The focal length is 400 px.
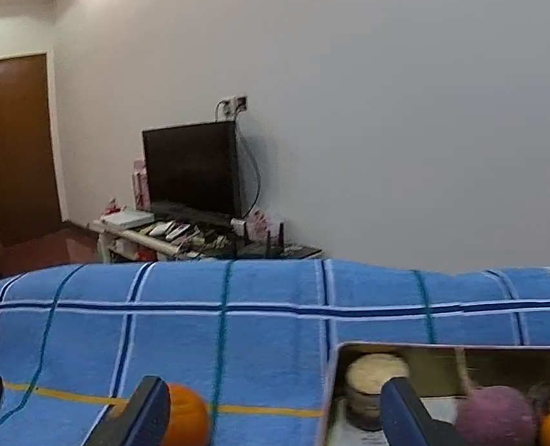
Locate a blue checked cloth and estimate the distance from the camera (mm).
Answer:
(268, 326), 288 mm

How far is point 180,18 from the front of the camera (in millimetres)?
2037

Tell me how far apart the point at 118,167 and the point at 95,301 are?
2.829 meters

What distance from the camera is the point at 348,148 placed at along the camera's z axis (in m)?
1.478

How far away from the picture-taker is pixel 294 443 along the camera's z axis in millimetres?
213

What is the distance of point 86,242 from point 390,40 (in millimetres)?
3360

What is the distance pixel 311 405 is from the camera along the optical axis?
24.6 cm

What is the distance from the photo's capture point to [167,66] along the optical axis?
2200mm

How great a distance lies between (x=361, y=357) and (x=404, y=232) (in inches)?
47.51

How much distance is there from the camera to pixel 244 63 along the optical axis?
1767 millimetres

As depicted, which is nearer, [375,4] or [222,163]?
[375,4]

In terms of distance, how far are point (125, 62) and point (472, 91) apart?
2340 millimetres

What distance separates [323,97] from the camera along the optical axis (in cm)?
150.7

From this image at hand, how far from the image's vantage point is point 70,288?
324 millimetres

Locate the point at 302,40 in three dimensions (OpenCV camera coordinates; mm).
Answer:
(110, -762, 1517)

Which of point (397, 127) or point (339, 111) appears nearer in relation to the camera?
point (397, 127)

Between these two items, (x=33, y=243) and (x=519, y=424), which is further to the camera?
(x=33, y=243)

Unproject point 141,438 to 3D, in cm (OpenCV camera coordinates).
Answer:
(-3.4, 5.4, 8.5)
